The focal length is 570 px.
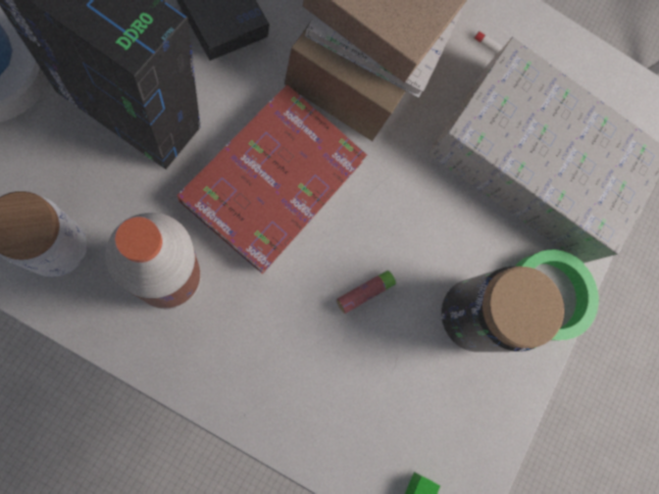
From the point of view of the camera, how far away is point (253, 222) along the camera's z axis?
0.582m

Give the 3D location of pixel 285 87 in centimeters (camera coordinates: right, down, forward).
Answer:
(-4.7, -17.3, 61.6)

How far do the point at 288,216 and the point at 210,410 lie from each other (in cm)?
21.1

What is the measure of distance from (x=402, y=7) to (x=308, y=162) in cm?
17.7

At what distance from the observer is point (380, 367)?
602 millimetres

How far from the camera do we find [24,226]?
46.7 cm

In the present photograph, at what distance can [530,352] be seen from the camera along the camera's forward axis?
634mm

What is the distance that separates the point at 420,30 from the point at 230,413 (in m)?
0.414

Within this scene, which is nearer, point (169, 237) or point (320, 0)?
point (169, 237)

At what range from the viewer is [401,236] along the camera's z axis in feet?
2.078

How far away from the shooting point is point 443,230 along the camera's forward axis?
2.110 feet

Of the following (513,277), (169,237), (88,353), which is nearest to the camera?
(169,237)

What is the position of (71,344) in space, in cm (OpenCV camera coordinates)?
(-25.3, 9.5, 55.3)

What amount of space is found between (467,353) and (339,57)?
342 mm

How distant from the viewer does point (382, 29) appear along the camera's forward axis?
1.731ft

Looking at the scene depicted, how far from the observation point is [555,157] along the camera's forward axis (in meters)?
0.612

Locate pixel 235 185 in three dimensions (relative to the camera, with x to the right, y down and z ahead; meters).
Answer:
(-0.097, -0.063, 0.586)

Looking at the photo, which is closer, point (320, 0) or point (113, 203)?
point (320, 0)

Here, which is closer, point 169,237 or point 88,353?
point 169,237

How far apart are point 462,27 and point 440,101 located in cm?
10.4

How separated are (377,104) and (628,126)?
11.49 inches

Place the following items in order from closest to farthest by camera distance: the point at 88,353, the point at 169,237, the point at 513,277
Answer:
the point at 169,237, the point at 513,277, the point at 88,353

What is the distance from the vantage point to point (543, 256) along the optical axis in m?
0.632
